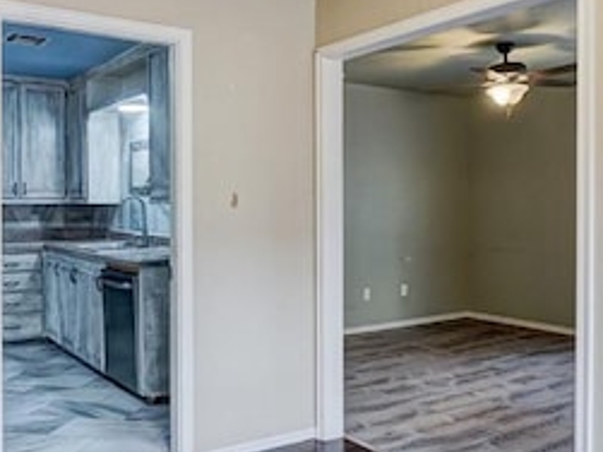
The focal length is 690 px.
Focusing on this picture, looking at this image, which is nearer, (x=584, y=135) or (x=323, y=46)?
(x=584, y=135)

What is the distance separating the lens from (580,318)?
8.26 ft

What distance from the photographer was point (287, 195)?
3639 mm

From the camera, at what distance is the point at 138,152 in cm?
606

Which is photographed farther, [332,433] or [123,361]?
[123,361]

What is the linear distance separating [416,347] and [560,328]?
165cm

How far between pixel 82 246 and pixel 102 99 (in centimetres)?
131

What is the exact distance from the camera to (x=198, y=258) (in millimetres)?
3341

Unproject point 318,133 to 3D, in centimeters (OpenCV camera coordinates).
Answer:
(8, -50, 369)

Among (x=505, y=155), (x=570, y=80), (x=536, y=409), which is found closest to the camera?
(x=536, y=409)

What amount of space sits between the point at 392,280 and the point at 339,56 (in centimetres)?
381

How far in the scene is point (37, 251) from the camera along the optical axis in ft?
20.1

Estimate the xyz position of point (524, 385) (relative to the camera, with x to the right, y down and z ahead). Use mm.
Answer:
(1542, 1103, 4880)

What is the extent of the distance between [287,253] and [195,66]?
1.08m

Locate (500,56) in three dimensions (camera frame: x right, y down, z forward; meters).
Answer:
(1.58, -1.36, 5.56)

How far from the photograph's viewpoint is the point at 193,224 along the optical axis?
332 centimetres

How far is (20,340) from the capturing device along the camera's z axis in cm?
596

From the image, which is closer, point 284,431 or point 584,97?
point 584,97

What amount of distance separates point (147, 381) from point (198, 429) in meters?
1.06

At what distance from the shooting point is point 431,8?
120 inches

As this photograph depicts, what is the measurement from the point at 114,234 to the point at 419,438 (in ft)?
13.1

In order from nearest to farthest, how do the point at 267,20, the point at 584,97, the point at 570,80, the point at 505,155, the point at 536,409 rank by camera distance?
1. the point at 584,97
2. the point at 267,20
3. the point at 536,409
4. the point at 570,80
5. the point at 505,155

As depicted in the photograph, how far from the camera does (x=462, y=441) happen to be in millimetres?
3770
